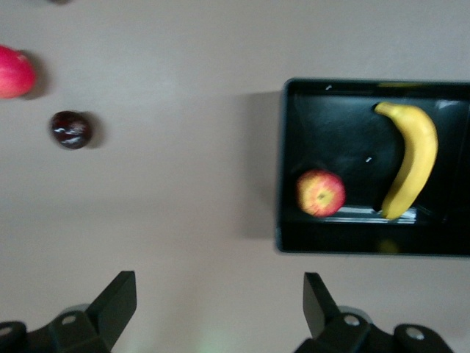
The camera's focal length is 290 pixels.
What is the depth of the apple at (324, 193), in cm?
42.9
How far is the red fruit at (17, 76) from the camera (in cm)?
41.5
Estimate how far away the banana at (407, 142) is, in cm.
44.5
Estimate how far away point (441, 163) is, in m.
0.46
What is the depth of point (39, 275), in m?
0.55
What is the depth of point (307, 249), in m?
0.41
